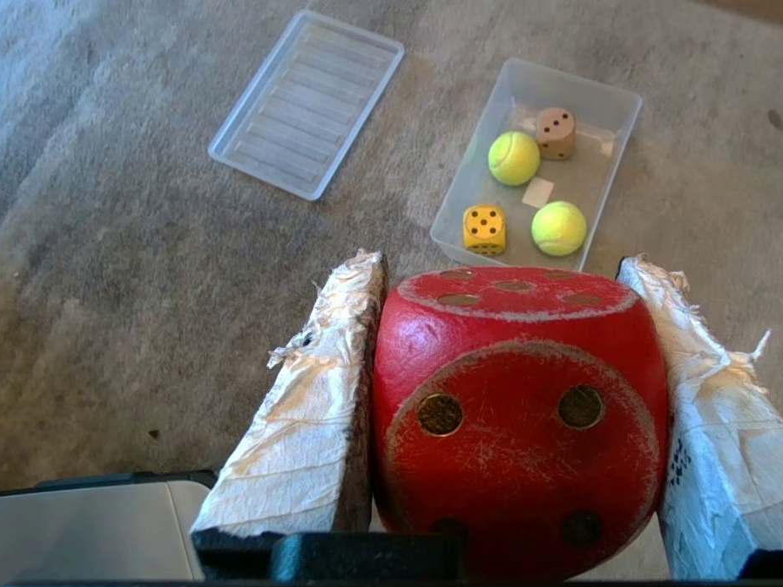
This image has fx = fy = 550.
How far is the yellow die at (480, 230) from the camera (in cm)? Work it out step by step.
Actual size: about 5.2 cm
Opposite edges: (463, 230), (505, 230)
Size in pixels = 505 - 463 = 42 px
Depth = focal length * actual size / size in pixels = 550 * 5.2 / 42 = 68.1 cm
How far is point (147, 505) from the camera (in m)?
0.413
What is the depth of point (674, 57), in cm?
77.5
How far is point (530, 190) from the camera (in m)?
0.729
